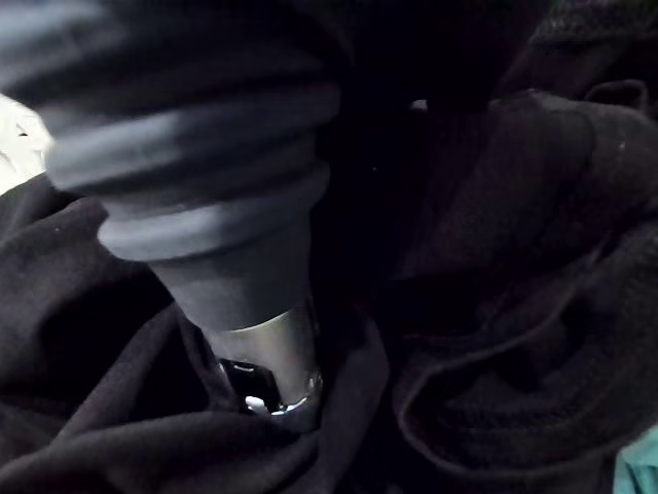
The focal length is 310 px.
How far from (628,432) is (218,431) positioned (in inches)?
3.61

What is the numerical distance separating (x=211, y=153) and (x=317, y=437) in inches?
2.60

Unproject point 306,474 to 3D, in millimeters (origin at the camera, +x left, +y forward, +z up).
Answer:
(3, 72, -50)

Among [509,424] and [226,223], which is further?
[509,424]

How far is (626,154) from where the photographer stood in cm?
6.4

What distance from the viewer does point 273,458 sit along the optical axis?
7.1cm

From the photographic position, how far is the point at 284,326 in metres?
0.061

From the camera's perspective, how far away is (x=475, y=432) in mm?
77

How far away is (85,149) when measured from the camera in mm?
60

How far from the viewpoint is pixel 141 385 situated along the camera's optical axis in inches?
2.99

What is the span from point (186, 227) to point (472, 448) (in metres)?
0.083

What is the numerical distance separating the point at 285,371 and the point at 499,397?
0.183 ft

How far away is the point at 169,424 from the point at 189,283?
0.102 feet

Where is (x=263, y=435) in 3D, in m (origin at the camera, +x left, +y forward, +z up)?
(0.013, 0.072, -0.041)

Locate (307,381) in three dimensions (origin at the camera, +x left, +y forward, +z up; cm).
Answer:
(0.3, 7.1, -2.8)

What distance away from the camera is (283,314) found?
0.197 feet

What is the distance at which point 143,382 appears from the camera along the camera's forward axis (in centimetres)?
7.6

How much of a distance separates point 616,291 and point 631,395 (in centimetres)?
2.4

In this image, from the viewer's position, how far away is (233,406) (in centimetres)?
7.4
